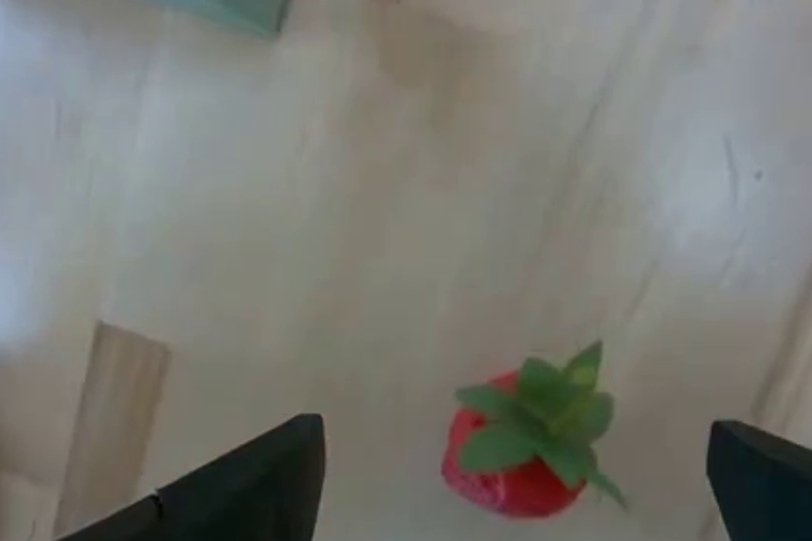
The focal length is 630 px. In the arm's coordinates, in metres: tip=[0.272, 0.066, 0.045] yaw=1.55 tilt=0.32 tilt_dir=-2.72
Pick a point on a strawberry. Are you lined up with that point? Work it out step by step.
Strawberry: at (526, 445)
Spot straight below the gripper: (523, 425)
Gap right in the picture ≈ 0.001 m
Gap up in the picture ≈ -0.004 m
Picture right, in the arm's axes = (cos(yaw), sin(yaw)) = (cos(1.55), sin(1.55)) = (0.021, 1.000)
Picture up, in the arm's axes = (-sin(yaw), cos(yaw)) = (-1.000, 0.021)
Move = gap right × picture right + gap up × picture up = 0.001 × (0.021, 1.000) + (-0.004) × (-1.000, 0.021) = (0.004, 0.001) m
Goal = tip + move = (0.272, 0.066) + (0.004, 0.001) = (0.276, 0.067) m
Distance to move = √(0.004² + 0.001²) = 0.004 m
Lined up (within 0.02 m)? 0.004 < 0.02, so yes
